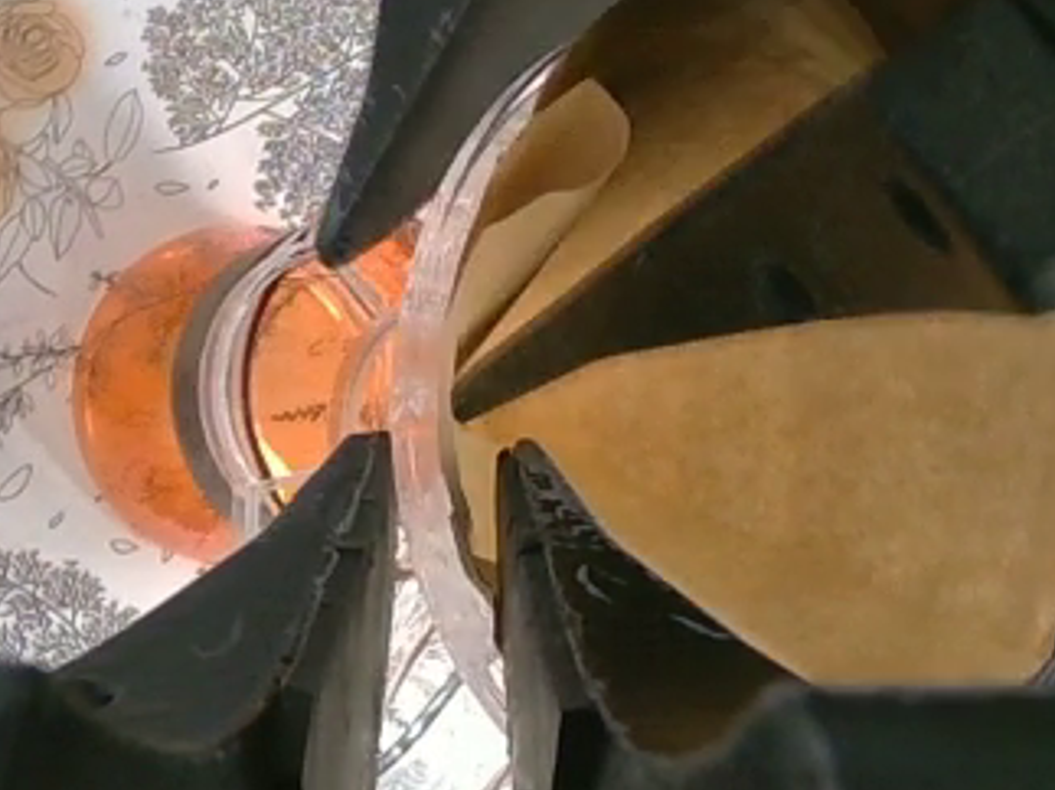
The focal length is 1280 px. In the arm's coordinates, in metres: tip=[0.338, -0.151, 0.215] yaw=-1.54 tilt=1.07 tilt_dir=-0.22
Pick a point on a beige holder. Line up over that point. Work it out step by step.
Beige holder: at (850, 488)
Spot straight below the gripper: (442, 470)
Error right in the image: about 0.062 m
Error up in the image: about -0.002 m
Image right, in the arm's axes = (cos(yaw), sin(yaw)) = (cos(-1.54), sin(-1.54)) = (0.031, -1.000)
Image up, in the arm's axes = (-sin(yaw), cos(yaw)) = (1.000, 0.031)
Move = error right * image right + error up * image up = 0.062 * (0.031, -1.000) + (-0.002) * (1.000, 0.031) = (0.000, -0.062) m
Target = tip + move = (0.338, -0.151) + (0.000, -0.062) = (0.338, -0.213) m
Distance to move = sqrt(0.000^2 + (-0.062)^2) = 0.062 m
Lined up before the move (within 0.02 m)? 0.062 >= 0.02, so no
